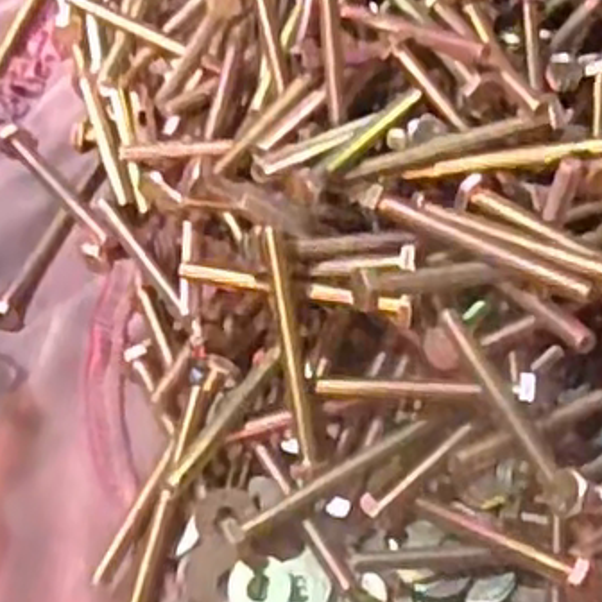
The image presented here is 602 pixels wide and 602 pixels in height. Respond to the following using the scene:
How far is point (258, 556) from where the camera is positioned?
1.445 ft

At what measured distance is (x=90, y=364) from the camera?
505mm

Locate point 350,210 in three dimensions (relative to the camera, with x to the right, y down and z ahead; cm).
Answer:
(2.2, -4.0, 48.0)

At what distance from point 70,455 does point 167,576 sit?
0.230ft

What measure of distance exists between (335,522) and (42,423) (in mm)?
137

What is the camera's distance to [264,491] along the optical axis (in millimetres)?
455

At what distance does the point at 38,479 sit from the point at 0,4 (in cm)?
30.2

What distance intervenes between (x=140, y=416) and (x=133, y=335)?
41mm

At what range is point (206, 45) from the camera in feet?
1.802

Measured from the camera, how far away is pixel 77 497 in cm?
47.1

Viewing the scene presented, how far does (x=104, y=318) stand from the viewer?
1.703 ft

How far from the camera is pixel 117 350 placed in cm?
51.1

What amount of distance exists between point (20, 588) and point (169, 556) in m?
0.059

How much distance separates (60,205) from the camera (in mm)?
556

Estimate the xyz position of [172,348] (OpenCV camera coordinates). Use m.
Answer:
(-0.057, 0.021, 0.499)

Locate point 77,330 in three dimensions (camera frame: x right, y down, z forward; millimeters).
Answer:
(-103, 13, 514)

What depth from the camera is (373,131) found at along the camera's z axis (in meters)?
0.469
